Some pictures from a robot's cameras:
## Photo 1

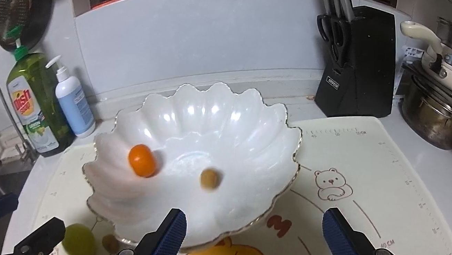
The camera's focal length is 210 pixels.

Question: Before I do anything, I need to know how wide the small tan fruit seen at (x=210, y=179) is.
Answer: roughly 2.9 cm

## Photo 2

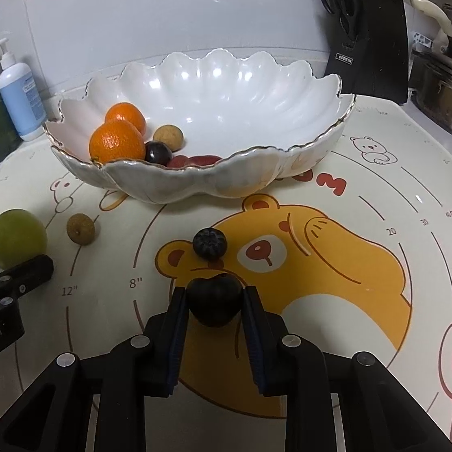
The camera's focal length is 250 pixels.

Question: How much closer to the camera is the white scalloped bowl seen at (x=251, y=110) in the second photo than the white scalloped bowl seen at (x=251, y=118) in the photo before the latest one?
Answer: 5.5 cm

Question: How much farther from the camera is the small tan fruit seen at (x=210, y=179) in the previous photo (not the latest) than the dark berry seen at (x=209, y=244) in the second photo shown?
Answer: 12.5 cm

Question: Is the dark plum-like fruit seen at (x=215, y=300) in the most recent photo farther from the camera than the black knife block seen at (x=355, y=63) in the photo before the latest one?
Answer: no

